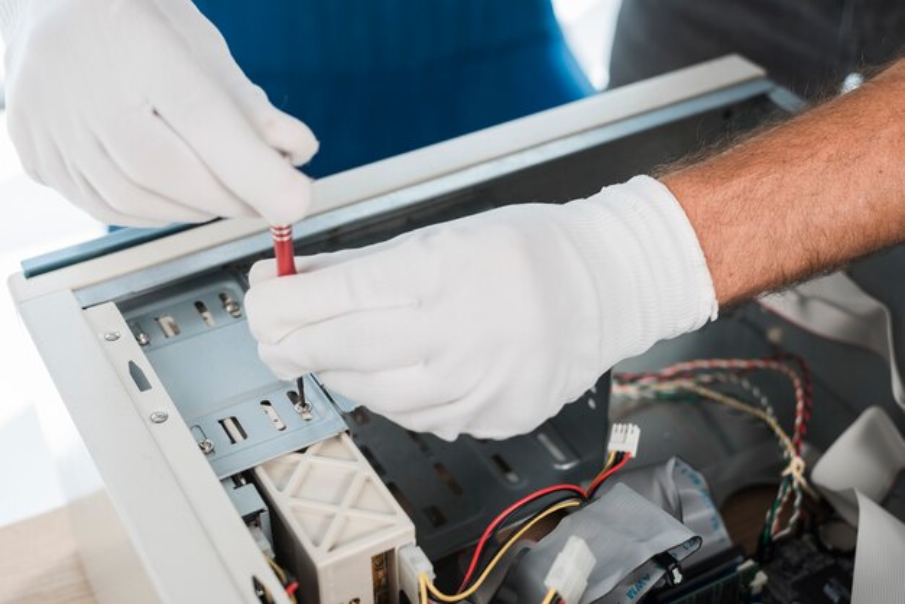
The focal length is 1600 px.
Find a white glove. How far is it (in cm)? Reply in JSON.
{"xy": [489, 311], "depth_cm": 59.0}
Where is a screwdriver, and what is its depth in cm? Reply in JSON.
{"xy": [282, 272], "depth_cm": 60.1}
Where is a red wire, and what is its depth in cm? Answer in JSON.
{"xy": [528, 500], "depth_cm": 63.2}
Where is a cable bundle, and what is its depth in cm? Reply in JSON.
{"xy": [759, 409], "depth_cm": 80.2}
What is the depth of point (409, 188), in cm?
75.7
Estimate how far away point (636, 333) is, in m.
0.63
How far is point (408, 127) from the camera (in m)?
1.07
